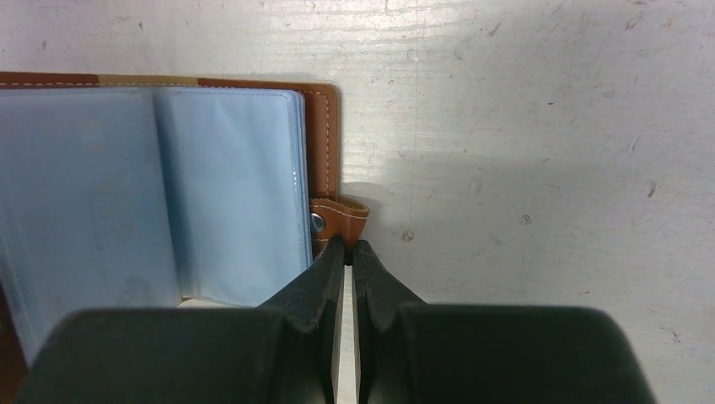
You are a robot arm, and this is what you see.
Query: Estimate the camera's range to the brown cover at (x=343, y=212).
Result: around 139 mm
